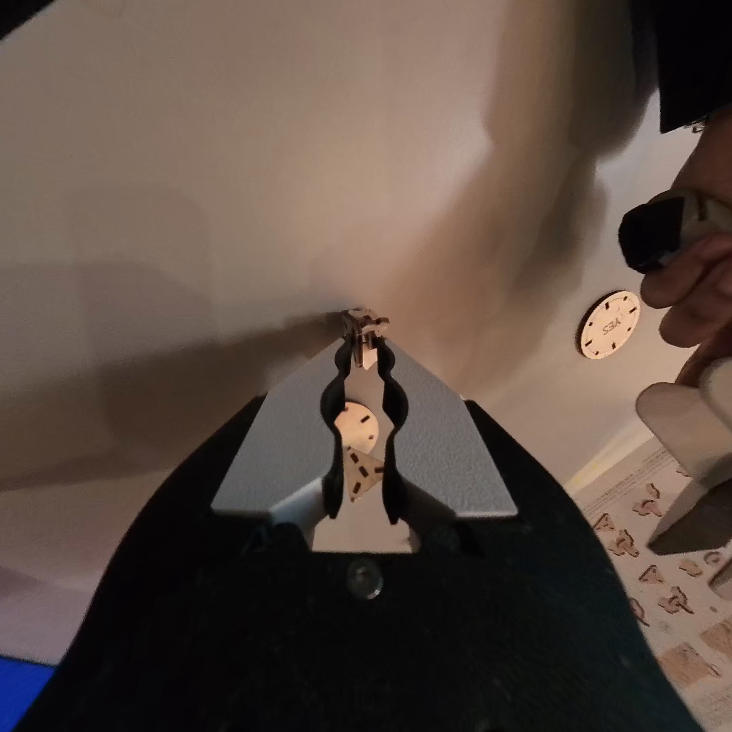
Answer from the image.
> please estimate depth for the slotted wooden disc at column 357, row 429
19.6 centimetres
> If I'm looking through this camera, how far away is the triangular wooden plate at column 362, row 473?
18.7 centimetres
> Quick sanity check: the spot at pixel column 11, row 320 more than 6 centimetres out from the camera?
Yes
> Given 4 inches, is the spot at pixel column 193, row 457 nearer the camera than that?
Yes
